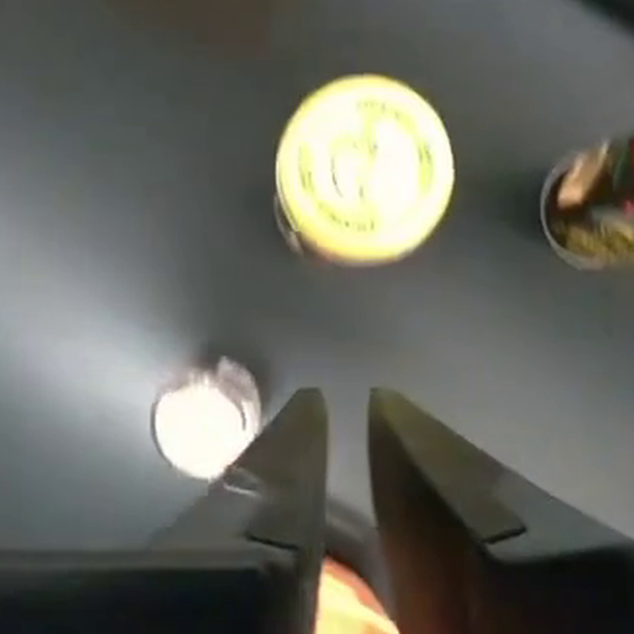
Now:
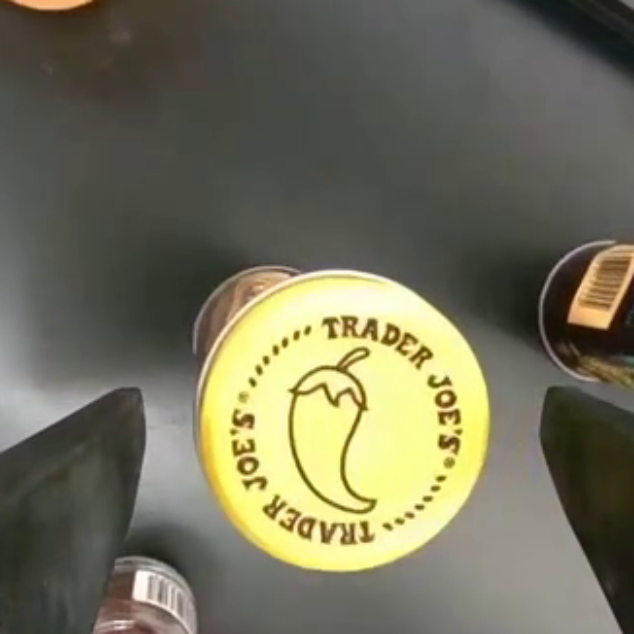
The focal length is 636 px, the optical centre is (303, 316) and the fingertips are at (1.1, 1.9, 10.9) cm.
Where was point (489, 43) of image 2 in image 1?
[515, 10]
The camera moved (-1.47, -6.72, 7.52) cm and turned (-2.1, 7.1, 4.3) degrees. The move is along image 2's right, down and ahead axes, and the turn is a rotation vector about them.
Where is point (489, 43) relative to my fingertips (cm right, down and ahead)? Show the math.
In image 1: (515, 10)
Lens distortion: small
With the camera's turn undone = (515, 10) rotated by (2.1, -7.1, -4.3) degrees = (410, -21)
Shift in x = 410 - 489 = -79 px
Pixels from centre = 410 - 303 = 107 px
Depth = (focal length · move right - pixels from centre · move ahead) / shift = (636 · (-1.47) - 107 · 7.52) / (-79) = (-934.92 - 804.64) / (-79) = -1739.56 / (-79) = 22.0 cm
Right of the camera = (x - centre x) · depth / focal length = (489 - 303) · 22.0 / 636 = 6.4 cm
Down from the camera = (y - centre y) · depth / focal length = (43 - 316) · 22.0 / 636 = -9.4 cm
From the fingertips = (right, down, depth) - fingertips = (6.4, -9.4, 22.0) - (1.1, 1.9, 10.9) = (5.3, -11.3, 11.1) cm
If I closed now, would that point be between the fingertips? no
